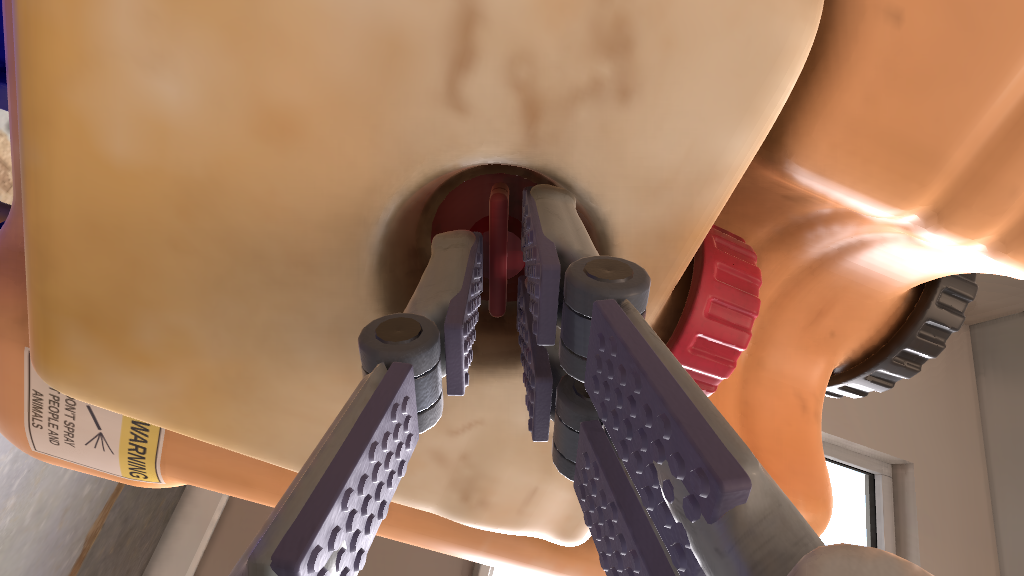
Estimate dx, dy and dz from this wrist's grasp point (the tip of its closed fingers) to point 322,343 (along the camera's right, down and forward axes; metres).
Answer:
(-0.047, 0.014, 0.006)

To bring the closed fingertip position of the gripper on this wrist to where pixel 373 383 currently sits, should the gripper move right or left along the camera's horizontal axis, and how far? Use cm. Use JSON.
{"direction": "left", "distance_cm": 2.0}

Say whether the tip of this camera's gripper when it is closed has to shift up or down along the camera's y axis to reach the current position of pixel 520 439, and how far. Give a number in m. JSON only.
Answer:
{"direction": "down", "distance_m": 0.048}

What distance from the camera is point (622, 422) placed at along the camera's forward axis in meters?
0.073

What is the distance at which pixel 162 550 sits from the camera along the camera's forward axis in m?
1.194

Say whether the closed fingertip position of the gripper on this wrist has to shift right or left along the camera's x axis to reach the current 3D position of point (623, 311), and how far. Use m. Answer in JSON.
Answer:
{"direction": "right", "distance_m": 0.020}

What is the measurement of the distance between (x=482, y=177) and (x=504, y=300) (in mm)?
36

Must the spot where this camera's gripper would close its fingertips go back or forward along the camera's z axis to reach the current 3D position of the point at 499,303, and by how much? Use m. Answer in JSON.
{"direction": "forward", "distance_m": 0.019}

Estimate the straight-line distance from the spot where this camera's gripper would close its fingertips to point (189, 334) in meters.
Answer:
0.081

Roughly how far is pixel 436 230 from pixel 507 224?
0.084 ft

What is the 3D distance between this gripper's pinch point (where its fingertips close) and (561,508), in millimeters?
96

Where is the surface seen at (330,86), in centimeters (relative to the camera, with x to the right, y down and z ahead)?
(-3.7, -4.2, 10.6)

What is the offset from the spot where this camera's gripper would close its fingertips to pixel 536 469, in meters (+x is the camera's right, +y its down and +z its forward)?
(0.011, 0.059, 0.039)

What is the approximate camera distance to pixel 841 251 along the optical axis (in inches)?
8.58

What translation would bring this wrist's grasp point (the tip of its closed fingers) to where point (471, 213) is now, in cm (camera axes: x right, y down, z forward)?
(-0.9, -2.2, 1.9)

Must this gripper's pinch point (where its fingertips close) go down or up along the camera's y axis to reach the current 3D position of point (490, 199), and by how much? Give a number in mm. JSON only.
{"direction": "up", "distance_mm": 24}

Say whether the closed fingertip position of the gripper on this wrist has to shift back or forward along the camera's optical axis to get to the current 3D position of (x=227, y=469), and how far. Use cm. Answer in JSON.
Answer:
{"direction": "forward", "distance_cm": 7.1}

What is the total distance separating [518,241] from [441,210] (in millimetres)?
26

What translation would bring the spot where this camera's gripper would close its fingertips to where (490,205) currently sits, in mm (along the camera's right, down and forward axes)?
(-3, -22, 6)

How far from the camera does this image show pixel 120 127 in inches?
4.19
